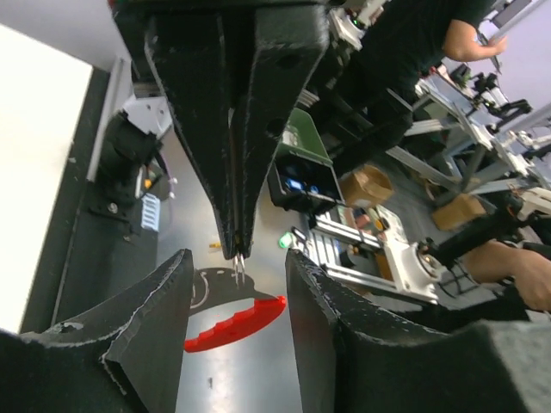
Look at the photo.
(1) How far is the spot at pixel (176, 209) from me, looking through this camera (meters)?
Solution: 0.667
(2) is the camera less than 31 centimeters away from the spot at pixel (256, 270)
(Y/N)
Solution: N
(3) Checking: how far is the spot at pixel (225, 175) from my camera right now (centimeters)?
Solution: 15.4
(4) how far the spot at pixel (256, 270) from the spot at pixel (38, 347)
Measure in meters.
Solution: 0.683
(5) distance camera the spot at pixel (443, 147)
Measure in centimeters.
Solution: 373.2
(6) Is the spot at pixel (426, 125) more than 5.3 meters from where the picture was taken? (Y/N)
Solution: N
